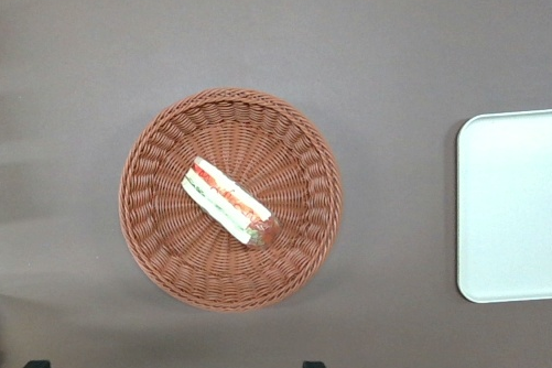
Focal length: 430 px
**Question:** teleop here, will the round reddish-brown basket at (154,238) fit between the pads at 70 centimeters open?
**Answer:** yes

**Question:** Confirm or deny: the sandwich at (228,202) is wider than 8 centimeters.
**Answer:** no

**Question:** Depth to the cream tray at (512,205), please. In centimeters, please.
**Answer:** 59.9

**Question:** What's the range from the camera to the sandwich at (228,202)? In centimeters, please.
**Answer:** 52.0

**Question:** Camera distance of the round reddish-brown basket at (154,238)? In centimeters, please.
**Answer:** 60.4

